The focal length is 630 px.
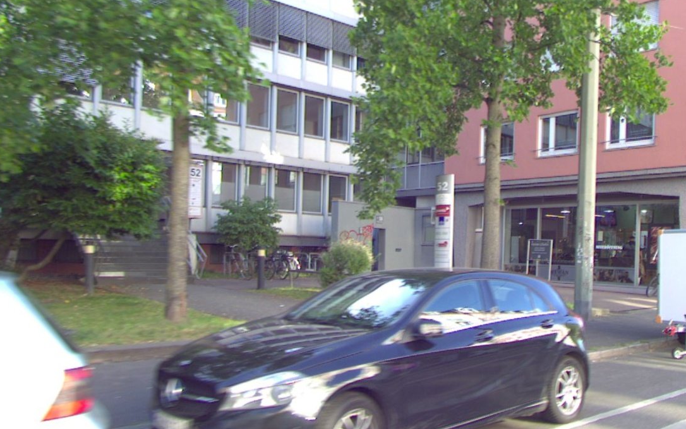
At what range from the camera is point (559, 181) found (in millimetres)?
22559

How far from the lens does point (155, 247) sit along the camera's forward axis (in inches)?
778

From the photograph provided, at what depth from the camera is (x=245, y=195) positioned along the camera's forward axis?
23.6m

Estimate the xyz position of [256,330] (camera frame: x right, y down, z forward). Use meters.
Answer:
(-0.67, 0.87, 4.88)

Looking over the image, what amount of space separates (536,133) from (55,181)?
54.0 ft

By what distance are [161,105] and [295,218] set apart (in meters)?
20.2

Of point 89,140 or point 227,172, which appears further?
point 227,172

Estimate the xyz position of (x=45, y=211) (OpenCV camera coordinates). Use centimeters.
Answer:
(-673, -4, 1453)

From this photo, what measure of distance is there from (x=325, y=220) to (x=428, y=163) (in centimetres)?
530

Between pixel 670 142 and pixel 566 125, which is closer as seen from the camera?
pixel 670 142

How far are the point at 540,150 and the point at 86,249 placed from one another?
15.8 metres

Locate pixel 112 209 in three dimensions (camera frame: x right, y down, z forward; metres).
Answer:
(-5.17, -0.09, 14.34)

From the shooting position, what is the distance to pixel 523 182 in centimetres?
2383

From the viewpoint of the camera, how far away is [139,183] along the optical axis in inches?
575

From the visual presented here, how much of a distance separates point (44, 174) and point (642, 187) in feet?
57.7

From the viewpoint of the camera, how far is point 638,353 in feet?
32.4

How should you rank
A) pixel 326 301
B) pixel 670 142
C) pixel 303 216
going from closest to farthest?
pixel 326 301 → pixel 670 142 → pixel 303 216

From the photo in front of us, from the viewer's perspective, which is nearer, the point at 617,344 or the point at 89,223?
the point at 617,344

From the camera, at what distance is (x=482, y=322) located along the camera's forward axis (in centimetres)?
510

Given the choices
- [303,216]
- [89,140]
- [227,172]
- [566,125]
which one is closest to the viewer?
[89,140]

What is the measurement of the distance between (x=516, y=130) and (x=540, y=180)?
2.17 metres

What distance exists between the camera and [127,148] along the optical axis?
1423cm

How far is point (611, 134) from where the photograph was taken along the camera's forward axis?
829 inches
